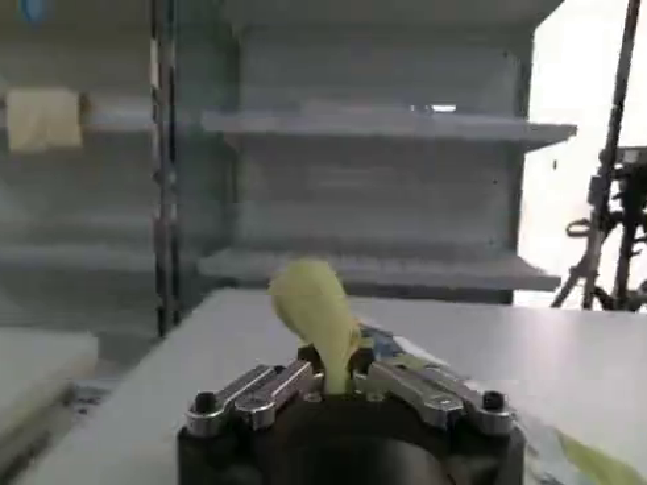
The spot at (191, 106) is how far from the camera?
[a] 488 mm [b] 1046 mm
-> b
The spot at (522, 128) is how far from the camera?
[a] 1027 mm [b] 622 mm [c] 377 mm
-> a
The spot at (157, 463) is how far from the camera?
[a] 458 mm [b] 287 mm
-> b
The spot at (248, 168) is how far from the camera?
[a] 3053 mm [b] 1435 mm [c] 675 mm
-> b
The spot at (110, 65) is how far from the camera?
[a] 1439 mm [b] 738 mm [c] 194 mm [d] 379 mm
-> a
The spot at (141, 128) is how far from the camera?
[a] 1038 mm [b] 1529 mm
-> a
